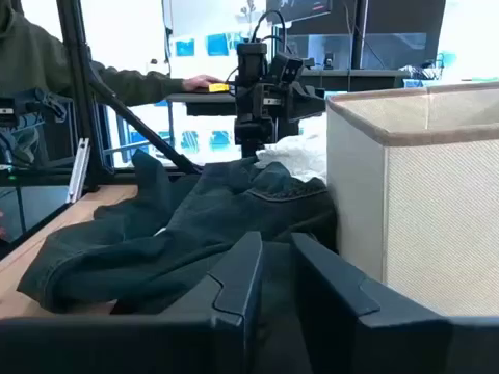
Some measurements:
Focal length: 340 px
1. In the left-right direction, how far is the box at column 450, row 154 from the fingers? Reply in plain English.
The sideways correction needed to align the end effector with the box at column 450, row 154 is 12.4cm to the right.
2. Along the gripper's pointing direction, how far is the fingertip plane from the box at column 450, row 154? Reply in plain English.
Only counting the approach direction, the box at column 450, row 154 is forward of the fingertip plane by 11.3cm.
